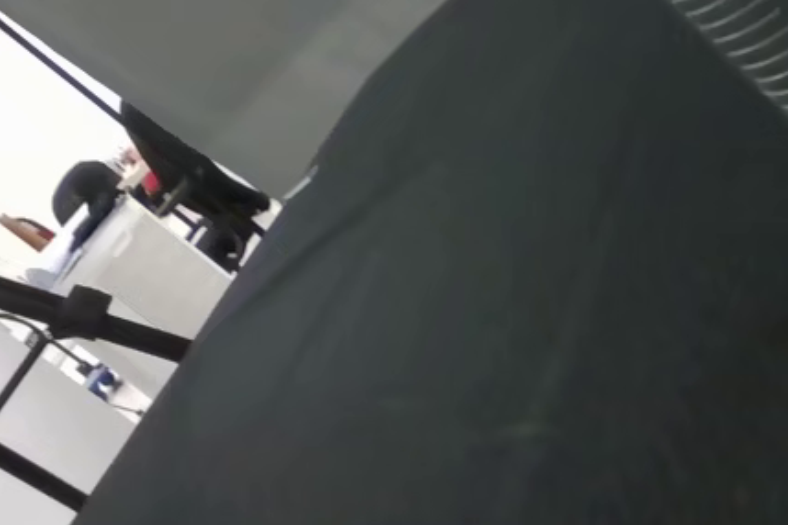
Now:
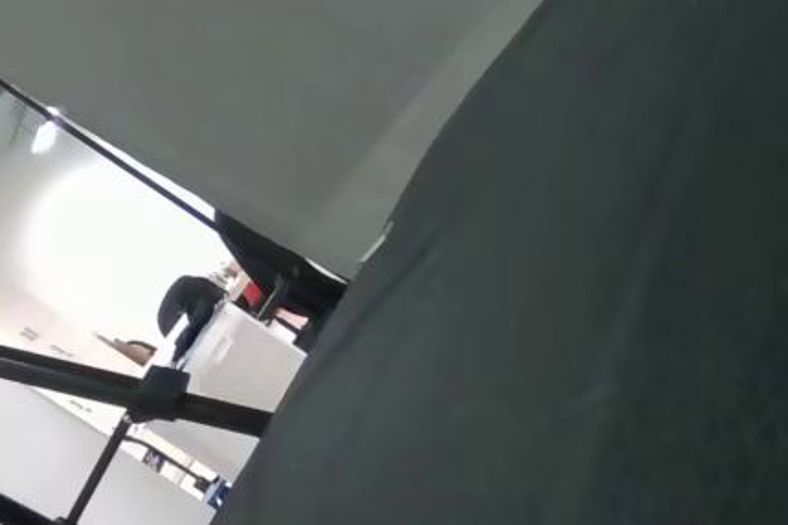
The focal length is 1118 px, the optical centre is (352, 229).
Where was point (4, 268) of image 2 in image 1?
out of view
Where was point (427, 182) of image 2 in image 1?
[355, 134]
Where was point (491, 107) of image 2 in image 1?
[425, 73]
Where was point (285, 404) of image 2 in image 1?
[205, 337]
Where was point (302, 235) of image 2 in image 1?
[210, 139]
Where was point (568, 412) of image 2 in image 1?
[500, 436]
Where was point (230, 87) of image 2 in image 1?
out of view
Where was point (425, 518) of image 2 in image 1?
[362, 500]
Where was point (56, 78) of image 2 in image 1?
out of view
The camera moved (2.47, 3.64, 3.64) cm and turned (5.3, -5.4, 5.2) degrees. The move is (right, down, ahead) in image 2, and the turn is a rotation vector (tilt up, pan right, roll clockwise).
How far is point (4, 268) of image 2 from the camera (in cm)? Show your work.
In image 1: out of view, so can't triangulate
Estimated depth ~ 815.5 cm
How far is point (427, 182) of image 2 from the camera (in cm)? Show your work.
In image 1: (355, 134)
Lens distortion: small
Without the rotation = (355, 134) rotated by (-5.3, 5.4, -5.2) degrees = (456, 233)
Parallax in y = 233 - 182 = 51 px
Pixels from centre = 233 - 229 = 4 px
Depth = (focal length * move down - pixels from centre * move ahead) / parallax = (1118 * 3.64 - 4 * 3.64) / 51 = (4069.52 - 14.56) / 51 = 4054.96 / 51 = 79.5 cm
